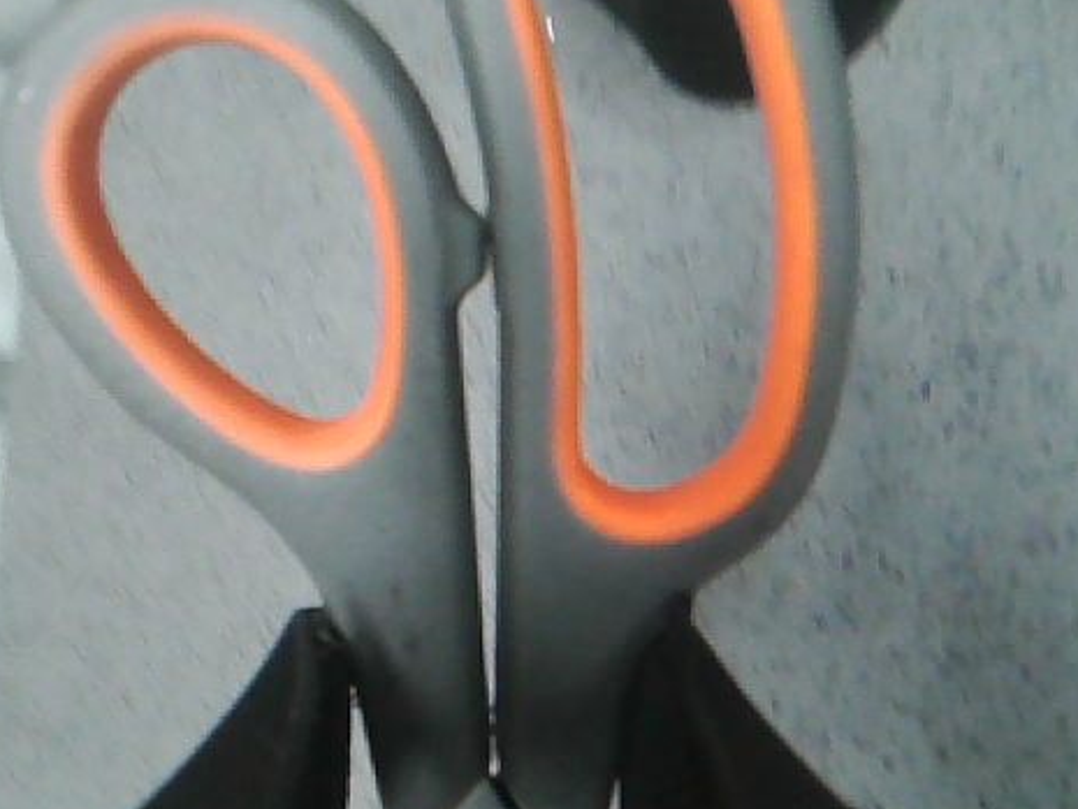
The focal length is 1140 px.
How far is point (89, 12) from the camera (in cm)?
11.0
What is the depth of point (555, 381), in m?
0.104
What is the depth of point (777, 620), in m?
0.284
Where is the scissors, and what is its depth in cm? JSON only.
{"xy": [499, 798], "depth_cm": 11.2}
